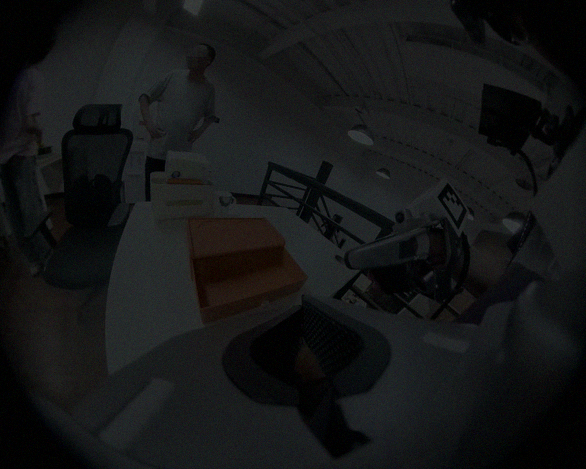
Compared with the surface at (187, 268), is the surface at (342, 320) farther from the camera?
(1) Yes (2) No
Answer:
2
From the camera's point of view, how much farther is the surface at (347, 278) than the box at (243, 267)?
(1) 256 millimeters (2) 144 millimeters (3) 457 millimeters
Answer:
2
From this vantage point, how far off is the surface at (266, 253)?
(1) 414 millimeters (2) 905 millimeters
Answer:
1
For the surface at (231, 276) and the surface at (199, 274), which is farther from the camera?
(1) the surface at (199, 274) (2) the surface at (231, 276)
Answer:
2
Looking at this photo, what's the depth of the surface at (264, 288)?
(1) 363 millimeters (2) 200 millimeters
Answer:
1
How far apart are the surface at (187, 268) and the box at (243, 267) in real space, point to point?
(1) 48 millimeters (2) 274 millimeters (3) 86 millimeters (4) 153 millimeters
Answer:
4
